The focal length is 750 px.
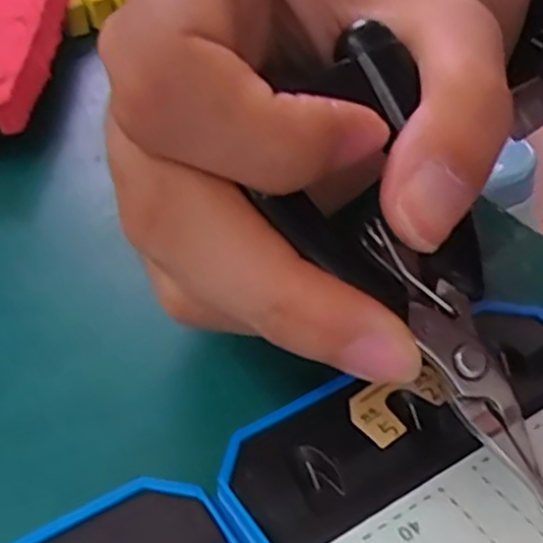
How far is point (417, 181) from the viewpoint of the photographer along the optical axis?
13.0 cm

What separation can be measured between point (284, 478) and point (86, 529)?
3.8cm

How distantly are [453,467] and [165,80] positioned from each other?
9.0cm

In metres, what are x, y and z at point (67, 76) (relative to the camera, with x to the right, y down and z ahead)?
(-0.071, -0.067, 0.276)

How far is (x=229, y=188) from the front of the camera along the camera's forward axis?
12.9cm

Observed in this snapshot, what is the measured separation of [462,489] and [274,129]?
3.06 inches

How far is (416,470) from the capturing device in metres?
0.144

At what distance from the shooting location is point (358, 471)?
142 millimetres

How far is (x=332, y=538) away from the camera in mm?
135

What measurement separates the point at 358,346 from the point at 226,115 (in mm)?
44

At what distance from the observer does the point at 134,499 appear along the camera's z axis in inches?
5.41

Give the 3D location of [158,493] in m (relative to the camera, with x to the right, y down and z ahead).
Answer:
(-0.021, 0.042, 0.138)

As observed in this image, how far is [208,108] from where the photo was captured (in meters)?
0.119

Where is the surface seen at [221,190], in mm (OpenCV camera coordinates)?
(-8, -13, 129)

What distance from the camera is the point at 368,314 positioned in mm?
127

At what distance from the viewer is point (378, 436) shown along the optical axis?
0.146 metres
